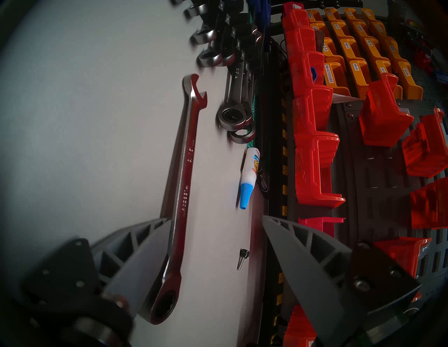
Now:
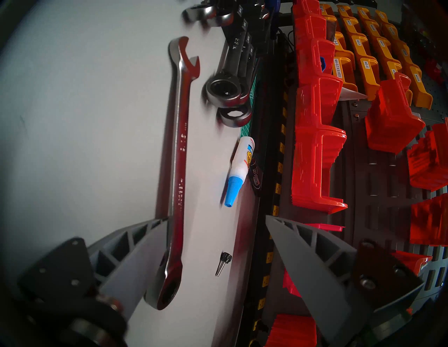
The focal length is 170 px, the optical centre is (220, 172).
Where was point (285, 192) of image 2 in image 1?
[291, 193]
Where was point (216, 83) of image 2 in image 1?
[226, 111]
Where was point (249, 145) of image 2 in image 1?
[255, 155]
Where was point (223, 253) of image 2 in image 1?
[241, 250]
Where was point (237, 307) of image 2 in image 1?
[257, 302]
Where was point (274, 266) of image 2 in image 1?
hidden
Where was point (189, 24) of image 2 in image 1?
[201, 68]
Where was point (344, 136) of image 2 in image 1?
[338, 139]
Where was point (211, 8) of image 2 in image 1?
[218, 56]
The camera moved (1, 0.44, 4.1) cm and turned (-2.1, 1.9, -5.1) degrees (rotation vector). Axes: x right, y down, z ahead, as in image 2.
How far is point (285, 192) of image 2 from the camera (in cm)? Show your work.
Same point in image 1: (291, 193)
Lens distortion: small
With the camera's turn undone = (291, 193) rotated by (2.1, -1.9, 5.1) degrees = (282, 192)
Shift in x = 282 - 285 = -3 px, too small to triangulate
Estimated depth ≈ 49.7 cm
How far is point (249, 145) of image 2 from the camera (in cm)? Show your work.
Same point in image 1: (255, 155)
Lens distortion: small
With the camera's turn undone = (255, 155) rotated by (2.1, -1.9, 5.1) degrees = (251, 152)
Shift in y = 152 - 145 = 7 px, too small to triangulate
Estimated depth ≈ 23.9 cm
